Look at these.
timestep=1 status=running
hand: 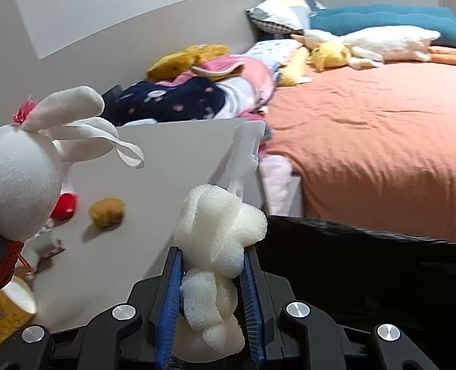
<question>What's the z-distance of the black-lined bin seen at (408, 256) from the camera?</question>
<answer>321 mm</answer>
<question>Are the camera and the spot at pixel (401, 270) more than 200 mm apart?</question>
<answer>yes</answer>
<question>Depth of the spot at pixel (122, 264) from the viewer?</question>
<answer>299 mm</answer>
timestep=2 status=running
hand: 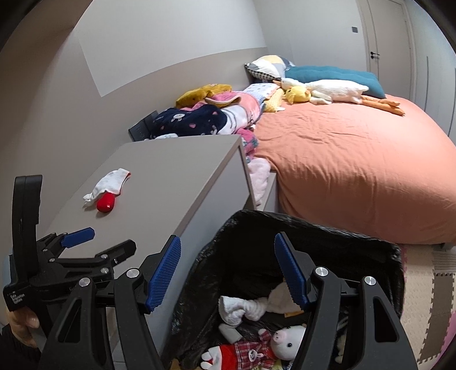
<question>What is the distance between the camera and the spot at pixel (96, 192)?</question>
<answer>313 mm</answer>
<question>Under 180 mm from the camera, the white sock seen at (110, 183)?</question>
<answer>no</answer>
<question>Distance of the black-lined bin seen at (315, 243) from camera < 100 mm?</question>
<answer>no</answer>
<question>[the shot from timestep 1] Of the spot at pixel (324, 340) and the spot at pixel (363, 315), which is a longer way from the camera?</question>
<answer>the spot at pixel (363, 315)</answer>
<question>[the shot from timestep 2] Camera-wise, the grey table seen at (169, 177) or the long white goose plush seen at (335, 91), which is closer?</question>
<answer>the grey table</answer>
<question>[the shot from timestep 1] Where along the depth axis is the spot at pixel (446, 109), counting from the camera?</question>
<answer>857 mm</answer>
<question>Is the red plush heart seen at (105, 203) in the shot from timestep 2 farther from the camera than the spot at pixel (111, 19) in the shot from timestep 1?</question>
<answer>no</answer>
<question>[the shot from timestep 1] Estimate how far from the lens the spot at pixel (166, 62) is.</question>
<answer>877 mm</answer>
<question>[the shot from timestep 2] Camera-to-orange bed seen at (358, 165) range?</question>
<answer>614 mm</answer>
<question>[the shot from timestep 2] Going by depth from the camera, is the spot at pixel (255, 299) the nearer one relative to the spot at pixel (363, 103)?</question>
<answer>yes</answer>
